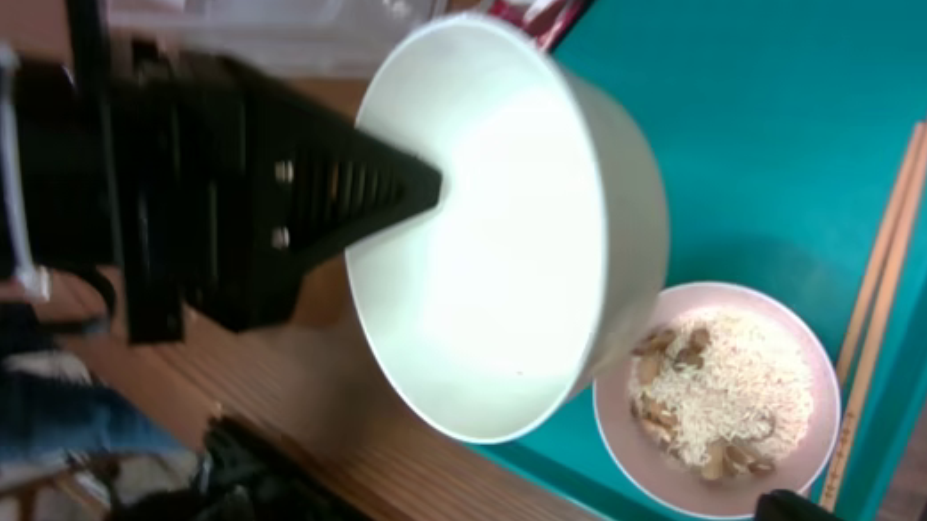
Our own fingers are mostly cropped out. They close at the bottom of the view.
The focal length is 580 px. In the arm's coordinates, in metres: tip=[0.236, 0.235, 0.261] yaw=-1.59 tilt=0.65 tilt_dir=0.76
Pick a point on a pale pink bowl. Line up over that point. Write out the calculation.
Pale pink bowl: pixel (719, 500)
Where the gripper would land: (719, 381)
Offset right in the picture ≈ 0.002 m
Offset up in the picture ≈ -0.062 m
Picture right, in the arm's axes = (cos(yaw), sin(yaw)) = (cos(-1.59), sin(-1.59)) = (-0.019, -1.000)
Picture up, in the arm's axes = (-sin(yaw), cos(yaw)) = (1.000, -0.019)
Move = offset right × picture right + offset up × picture up = 0.002 × (-0.019, -1.000) + (-0.062) × (1.000, -0.019) = (-0.062, -0.001) m
Target = tip + move = (0.236, 0.235) + (-0.062, -0.001) = (0.174, 0.234) m
Length of the move = √((-0.062)² + (-0.001)²) = 0.062 m
Lined up already (within 0.02 m)? 0.062 ≥ 0.02, so no
